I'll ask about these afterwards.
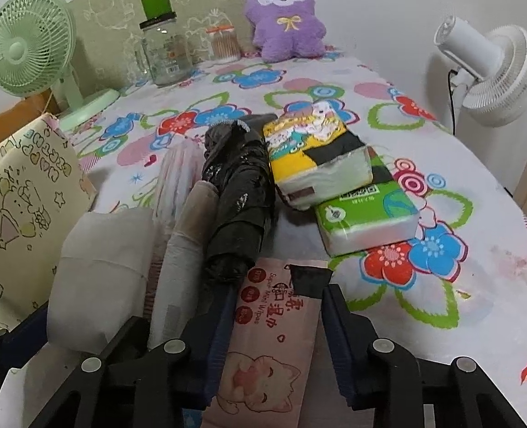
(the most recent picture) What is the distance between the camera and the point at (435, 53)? About 568 millimetres
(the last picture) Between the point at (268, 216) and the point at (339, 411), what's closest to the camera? The point at (339, 411)
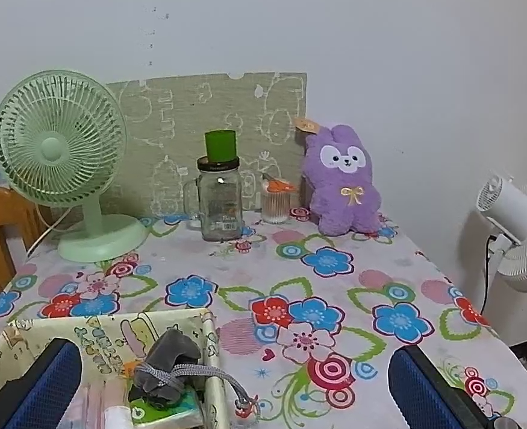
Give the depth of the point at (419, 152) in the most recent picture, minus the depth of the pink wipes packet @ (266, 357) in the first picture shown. 688 millimetres
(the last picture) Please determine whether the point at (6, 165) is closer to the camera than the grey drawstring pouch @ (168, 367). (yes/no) No
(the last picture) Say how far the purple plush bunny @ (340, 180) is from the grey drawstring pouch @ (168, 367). About 501 millimetres
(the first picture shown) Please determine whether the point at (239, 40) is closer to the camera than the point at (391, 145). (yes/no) No
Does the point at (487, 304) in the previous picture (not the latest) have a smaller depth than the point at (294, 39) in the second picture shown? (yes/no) Yes
